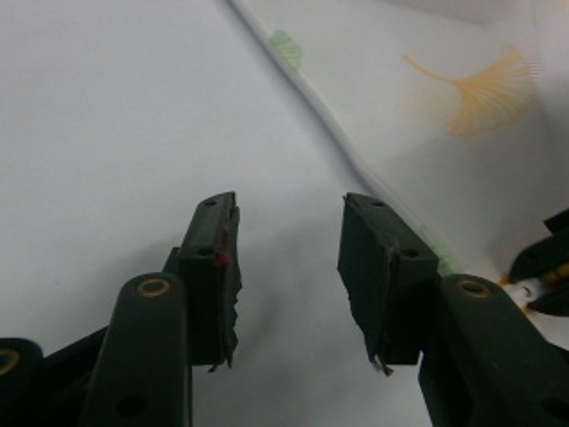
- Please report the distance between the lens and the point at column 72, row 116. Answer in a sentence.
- The camera is 155 mm from the point at column 72, row 116.
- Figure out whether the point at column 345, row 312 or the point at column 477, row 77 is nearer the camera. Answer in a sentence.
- The point at column 345, row 312 is nearer.
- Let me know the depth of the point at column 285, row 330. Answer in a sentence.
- The point at column 285, row 330 sits about 130 mm away.
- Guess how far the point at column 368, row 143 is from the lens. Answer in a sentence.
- The depth is 173 mm.
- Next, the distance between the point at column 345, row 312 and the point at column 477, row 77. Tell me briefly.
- Roughly 148 mm.
